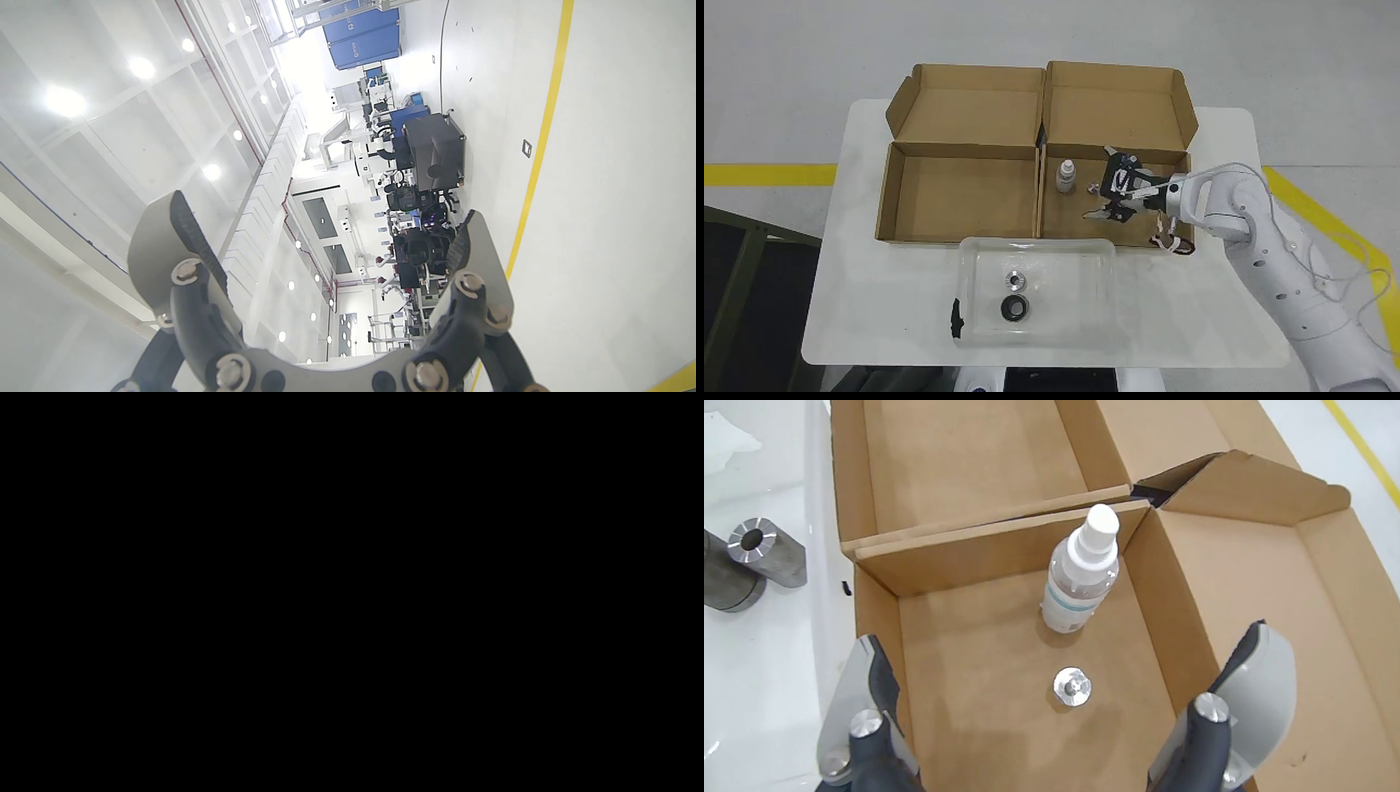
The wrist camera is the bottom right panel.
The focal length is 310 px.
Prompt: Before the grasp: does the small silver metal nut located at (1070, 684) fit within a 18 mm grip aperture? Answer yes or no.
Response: No

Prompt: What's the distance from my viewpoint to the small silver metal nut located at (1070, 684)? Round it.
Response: Roughly 25 cm from the viewpoint.

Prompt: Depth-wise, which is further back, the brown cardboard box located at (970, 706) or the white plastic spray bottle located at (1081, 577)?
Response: The brown cardboard box, it's more distant.

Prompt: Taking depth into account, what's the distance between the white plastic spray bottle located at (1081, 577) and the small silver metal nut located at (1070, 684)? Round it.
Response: The distance is about 11 cm.

